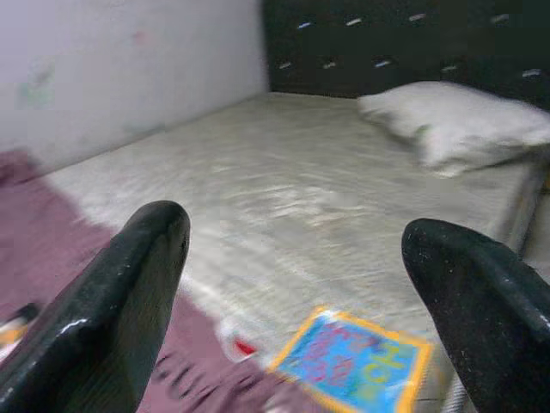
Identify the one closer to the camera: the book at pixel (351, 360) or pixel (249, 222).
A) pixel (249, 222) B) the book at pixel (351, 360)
B) the book at pixel (351, 360)
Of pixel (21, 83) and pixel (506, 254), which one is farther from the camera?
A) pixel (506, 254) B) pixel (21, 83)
B) pixel (21, 83)
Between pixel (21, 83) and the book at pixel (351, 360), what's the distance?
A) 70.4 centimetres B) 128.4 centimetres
B) 128.4 centimetres
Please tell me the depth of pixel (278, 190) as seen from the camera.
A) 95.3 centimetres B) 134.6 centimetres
A) 95.3 centimetres
